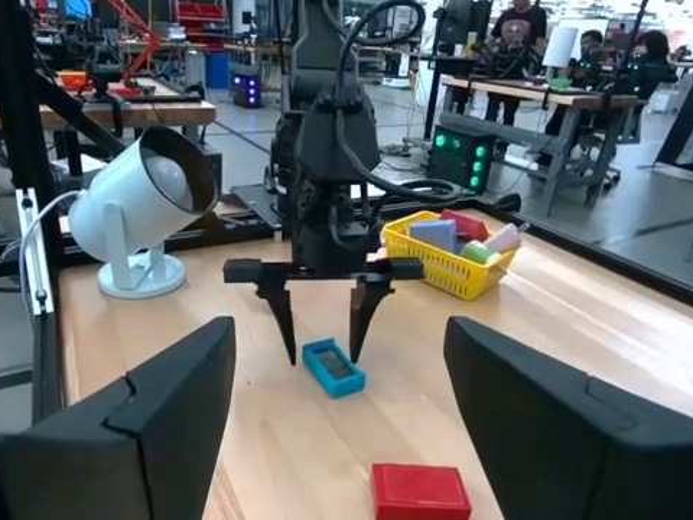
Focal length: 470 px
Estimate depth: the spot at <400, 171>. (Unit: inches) Depth: 163.1 inches.
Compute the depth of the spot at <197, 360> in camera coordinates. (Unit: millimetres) It's 78 millimetres away.
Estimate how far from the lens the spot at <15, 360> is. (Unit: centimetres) The depth is 158.0 centimetres.
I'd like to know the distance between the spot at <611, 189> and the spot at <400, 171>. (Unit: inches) About 70.8 inches apart.
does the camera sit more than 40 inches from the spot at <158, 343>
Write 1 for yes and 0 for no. 0
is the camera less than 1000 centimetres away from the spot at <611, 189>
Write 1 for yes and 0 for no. 1
